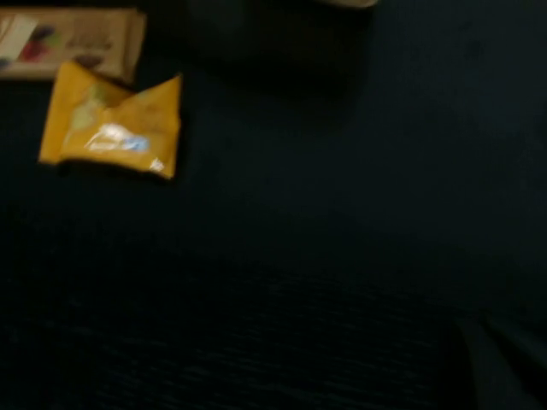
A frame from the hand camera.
What depth would a depth sensor at the camera report for point (x=410, y=136)? Report lengths in mm. Format: JSON

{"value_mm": 388}

Is the gap between the camera and point (x=67, y=202) smaller than 200 mm? Format: JSON

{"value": false}

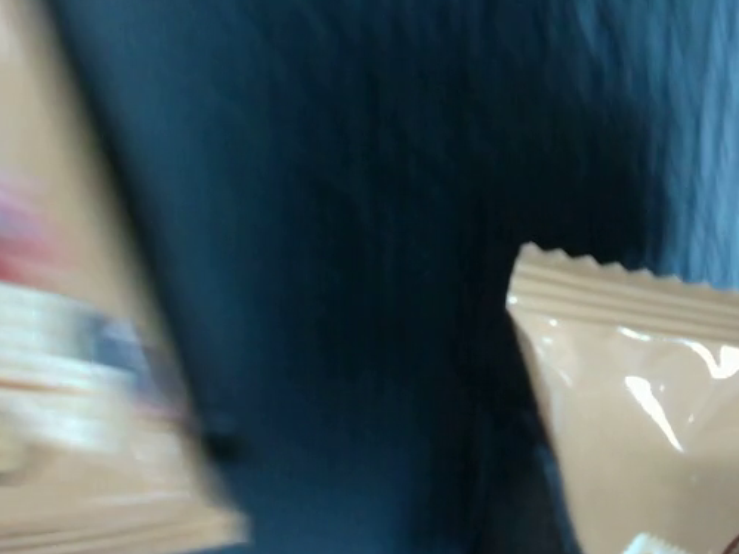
What depth would a depth sensor at the camera report for point (x=673, y=362)? Report lengths in mm. Format: JSON

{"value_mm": 114}

Is the gap between the camera and point (x=518, y=505) smaller than 40 mm? Format: JSON

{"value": false}

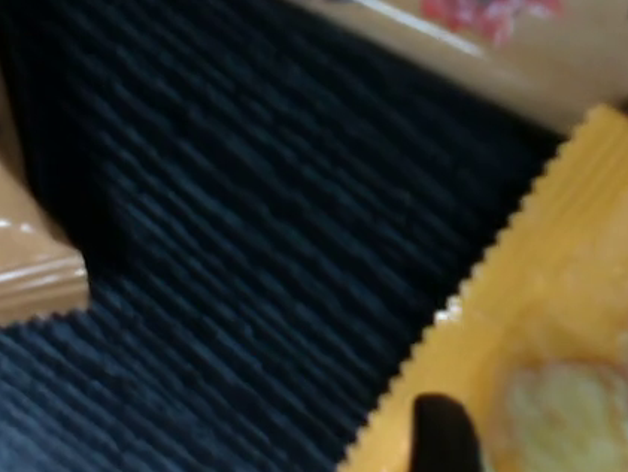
What depth would a depth sensor at the camera report for point (x=249, y=423)? Report lengths in mm. Format: JSON

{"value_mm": 160}

Is the gap between the camera and point (x=513, y=171) smaller than 110 mm? Format: JSON

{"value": false}

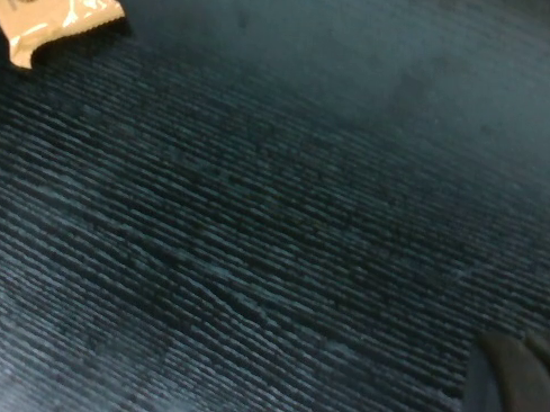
What depth would a depth sensor at the camera report for point (x=451, y=173)? Report lengths in mm. Format: JSON

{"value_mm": 360}

Is the gap between the camera and point (x=531, y=359) smaller than 80 mm? Format: JSON

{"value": false}

